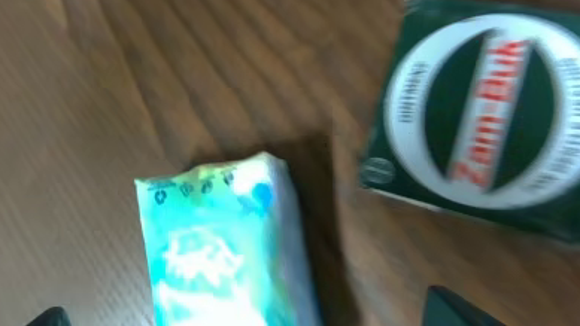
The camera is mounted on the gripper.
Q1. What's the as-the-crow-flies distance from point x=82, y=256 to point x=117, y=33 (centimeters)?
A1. 10

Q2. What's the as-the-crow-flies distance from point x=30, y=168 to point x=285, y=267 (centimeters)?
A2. 13

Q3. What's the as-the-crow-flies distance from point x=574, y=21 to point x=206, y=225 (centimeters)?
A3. 12

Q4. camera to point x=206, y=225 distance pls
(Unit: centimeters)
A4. 15

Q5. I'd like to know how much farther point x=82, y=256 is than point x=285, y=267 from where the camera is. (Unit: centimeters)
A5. 5

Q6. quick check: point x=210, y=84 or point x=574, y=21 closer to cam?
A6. point x=574, y=21

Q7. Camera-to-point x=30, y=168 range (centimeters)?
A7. 21

